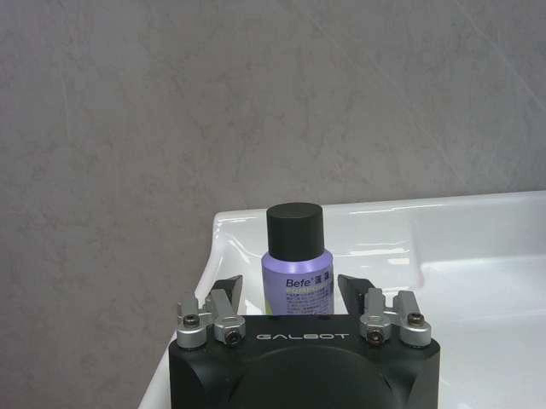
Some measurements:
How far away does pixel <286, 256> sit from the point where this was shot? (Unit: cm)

approx. 19.6 cm

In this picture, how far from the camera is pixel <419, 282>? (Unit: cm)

approx. 32.6 cm

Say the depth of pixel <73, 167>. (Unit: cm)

approx. 37.2 cm

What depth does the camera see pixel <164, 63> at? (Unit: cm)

approx. 34.1 cm

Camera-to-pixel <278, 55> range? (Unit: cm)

approx. 33.8 cm

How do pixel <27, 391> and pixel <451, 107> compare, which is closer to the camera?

pixel <451, 107>

